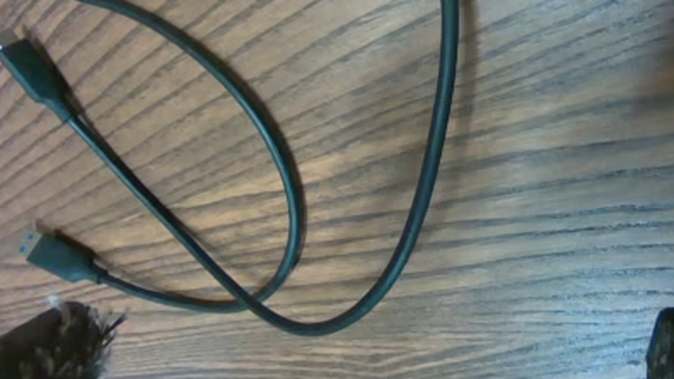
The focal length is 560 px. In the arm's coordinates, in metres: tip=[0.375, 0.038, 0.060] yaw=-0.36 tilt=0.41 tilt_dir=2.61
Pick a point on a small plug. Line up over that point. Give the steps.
Small plug: pixel (52, 251)
Going straight down, the gripper lands at: (479, 177)
Gap right in the picture ~ -0.183 m
Gap up in the picture ~ -0.069 m
Picture right, in the arm's axes = (cos(yaw), sin(yaw)) = (cos(-0.36), sin(-0.36)) = (0.936, -0.352)
Picture up, in the arm's axes = (-sin(yaw), cos(yaw)) = (0.352, 0.936)
Move = gap right * picture right + gap up * picture up = -0.183 * (0.936, -0.352) + (-0.069) * (0.352, 0.936) = (-0.196, 0.000) m
Goal = tip + move = (0.375, 0.038) + (-0.196, 0.000) = (0.179, 0.038) m
Distance to move = sqrt((-0.196)**2 + 0.000**2) = 0.196 m
Already lined up (within 0.02 m)? 0.196 >= 0.02, so no
